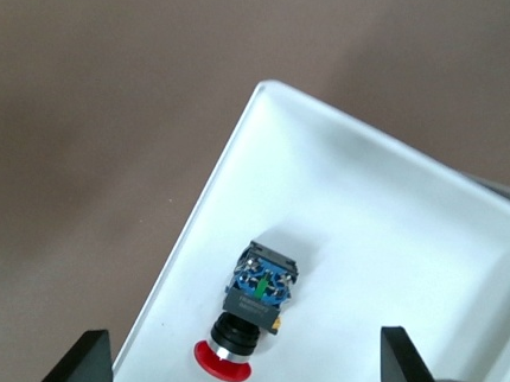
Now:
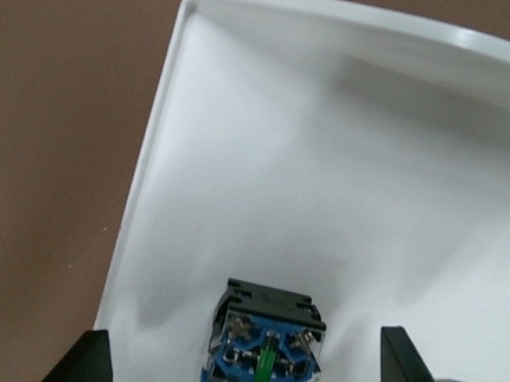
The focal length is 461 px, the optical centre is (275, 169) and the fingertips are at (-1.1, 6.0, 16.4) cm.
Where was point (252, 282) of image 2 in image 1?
[263, 245]
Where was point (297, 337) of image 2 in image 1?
[282, 276]
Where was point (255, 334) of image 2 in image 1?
[259, 269]
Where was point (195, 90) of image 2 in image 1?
[255, 135]
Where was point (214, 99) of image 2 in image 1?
[265, 141]
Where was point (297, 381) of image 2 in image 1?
[276, 300]
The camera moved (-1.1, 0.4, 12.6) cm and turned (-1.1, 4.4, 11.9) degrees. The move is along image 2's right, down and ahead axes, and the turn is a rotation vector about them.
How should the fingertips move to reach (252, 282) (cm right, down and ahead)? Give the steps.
In image 1: (263, 245)
Lens distortion: small
Corrected for the turn = (263, 245) rotated by (1.1, -4.4, -11.9) degrees = (243, 241)
Disparity in y = 241 − 282 = -41 px
Pixels from centre = 241 − 169 = 72 px
Depth = (focal length × move down − pixels from centre × move ahead) ÷ disparity = (461 × 0.4 − 72 × 12.6) ÷ (-41) = (184.4 − 907.2) ÷ (-41) = -722.8 ÷ (-41) = 17.6 cm
Right of the camera = (x − centre x) × depth ÷ focal length = (252 − 275) × 17.6 ÷ 461 = -0.9 cm
Down from the camera = (y − centre y) × depth ÷ focal length = (282 − 169) × 17.6 ÷ 461 = 4.3 cm
From the fingertips = (right, down, depth) − fingertips = (-0.9, 4.3, 17.6) − (-1.1, 6.0, 16.4) = (0.2, -1.7, 1.2) cm
If I closed now, would that point be between the fingertips? maybe
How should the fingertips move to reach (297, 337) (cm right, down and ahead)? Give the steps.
In image 1: (282, 276)
Lens distortion: small
Corrected for the turn = (282, 276) rotated by (1.1, -4.4, -11.9) degrees = (268, 267)
Disparity in y = 267 − 337 = -70 px
Pixels from centre = 267 − 169 = 98 px
Depth = (focal length × move down − pixels from centre × move ahead) ÷ disparity = (461 × 0.4 − 98 × 12.6) ÷ (-70) = (184.4 − 1234.8) ÷ (-70) = -1050.4 ÷ (-70) = 15.0 cm
Right of the camera = (x − centre x) × depth ÷ focal length = (297 − 275) × 15.0 ÷ 461 = 0.7 cm
Down from the camera = (y − centre y) × depth ÷ focal length = (337 − 169) × 15.0 ÷ 461 = 5.5 cm
From the fingertips = (right, down, depth) − fingertips = (0.7, 5.5, 15.0) − (-1.1, 6.0, 16.4) = (1.8, -0.5, -1.4) cm
If I closed now, would that point be between the fingertips? yes
